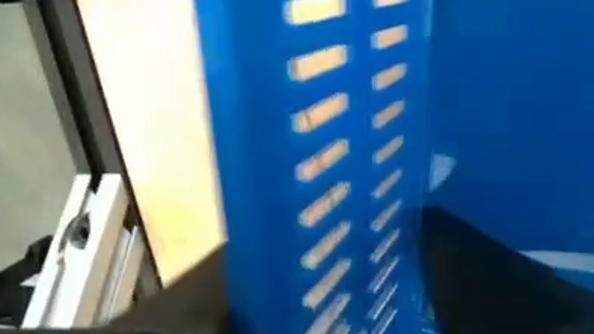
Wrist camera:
How much distance separates the camera from the spot at x=567, y=134? Report lengths in inches. Return JSON. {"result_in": 3.9}
Camera-to-spot at x=166, y=88 range? Report lengths in inches. Return JSON. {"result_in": 5.1}
How far off is the spot at x=359, y=106 from whoever took this picture? Report lengths in inches. Return JSON. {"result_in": 3.4}
Can you tell how far the spot at x=115, y=18 is from the camera? Report lengths in inches. Return JSON. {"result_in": 5.0}
What distance separates the spot at x=486, y=106 from the camera? Report lengths in inches. Return JSON. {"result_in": 4.2}
dist the spot at x=359, y=106 to the spot at x=166, y=88? Report lengths in inches. Return JSON. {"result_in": 2.5}
